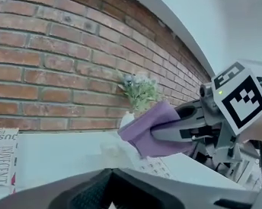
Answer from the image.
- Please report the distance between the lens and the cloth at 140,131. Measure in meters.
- 0.223 meters
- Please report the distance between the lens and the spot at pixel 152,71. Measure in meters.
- 0.702 meters
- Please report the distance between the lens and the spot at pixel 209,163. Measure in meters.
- 1.996 meters
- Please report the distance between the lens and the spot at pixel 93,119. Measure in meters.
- 0.498 meters
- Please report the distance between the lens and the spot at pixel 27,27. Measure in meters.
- 0.253 meters
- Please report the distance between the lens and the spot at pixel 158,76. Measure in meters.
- 0.759 meters
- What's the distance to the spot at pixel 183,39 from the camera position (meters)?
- 0.779 meters
